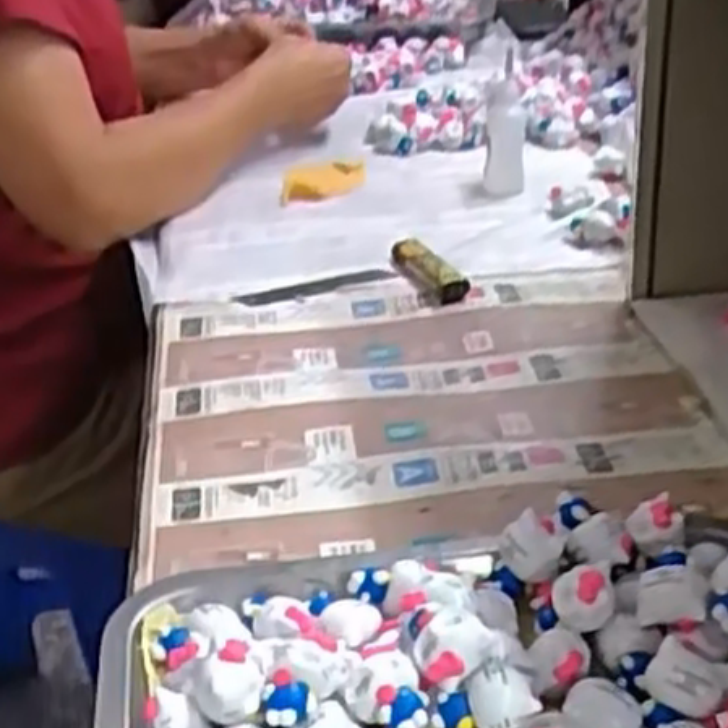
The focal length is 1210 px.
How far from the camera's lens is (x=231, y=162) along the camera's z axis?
1.05 m

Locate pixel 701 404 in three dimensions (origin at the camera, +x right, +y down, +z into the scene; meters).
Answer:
(0.171, 0.021, 0.613)

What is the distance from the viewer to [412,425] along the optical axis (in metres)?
0.61

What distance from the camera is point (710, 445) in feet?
1.91

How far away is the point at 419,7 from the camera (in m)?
1.48

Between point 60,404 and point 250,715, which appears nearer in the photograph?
point 250,715

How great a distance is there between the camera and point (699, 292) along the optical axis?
0.71 meters

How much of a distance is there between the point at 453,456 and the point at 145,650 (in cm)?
19.8

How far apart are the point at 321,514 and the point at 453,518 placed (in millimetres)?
60

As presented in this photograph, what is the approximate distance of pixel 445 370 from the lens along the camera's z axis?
2.228ft

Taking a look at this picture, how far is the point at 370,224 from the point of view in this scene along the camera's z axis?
90.1 centimetres

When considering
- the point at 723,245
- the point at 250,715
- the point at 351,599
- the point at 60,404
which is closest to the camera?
the point at 250,715

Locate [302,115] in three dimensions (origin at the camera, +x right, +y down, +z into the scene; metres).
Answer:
(-0.055, -0.221, 1.101)

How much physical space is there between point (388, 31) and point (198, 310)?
75.9 centimetres

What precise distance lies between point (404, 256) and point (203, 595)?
38.2cm

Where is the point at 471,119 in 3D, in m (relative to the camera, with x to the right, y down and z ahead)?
(0.094, -0.215, 1.082)

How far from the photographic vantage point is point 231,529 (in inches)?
21.21

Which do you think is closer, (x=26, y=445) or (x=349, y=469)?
(x=349, y=469)

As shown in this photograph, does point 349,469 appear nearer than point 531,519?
No

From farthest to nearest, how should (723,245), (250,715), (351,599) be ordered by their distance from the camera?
(723,245), (351,599), (250,715)

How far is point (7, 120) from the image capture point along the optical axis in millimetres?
840

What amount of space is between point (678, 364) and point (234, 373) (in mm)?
244

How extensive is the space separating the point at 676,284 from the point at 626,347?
60mm
